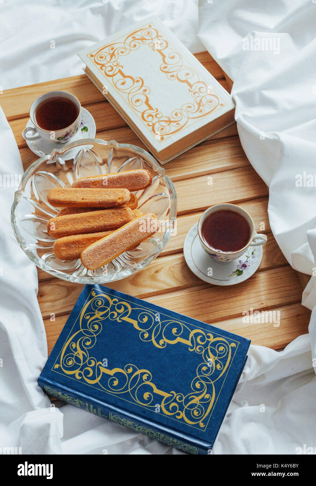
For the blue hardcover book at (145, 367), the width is 14.8 cm.
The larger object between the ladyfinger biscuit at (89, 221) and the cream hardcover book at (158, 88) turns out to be the cream hardcover book.
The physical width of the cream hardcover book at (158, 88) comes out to 13.0 cm.
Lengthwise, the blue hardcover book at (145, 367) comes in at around 21.8 cm.
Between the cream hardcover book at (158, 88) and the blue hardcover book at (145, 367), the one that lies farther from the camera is the cream hardcover book.
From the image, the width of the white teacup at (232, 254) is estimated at 7.1 cm.
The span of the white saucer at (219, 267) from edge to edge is 9.4 cm.
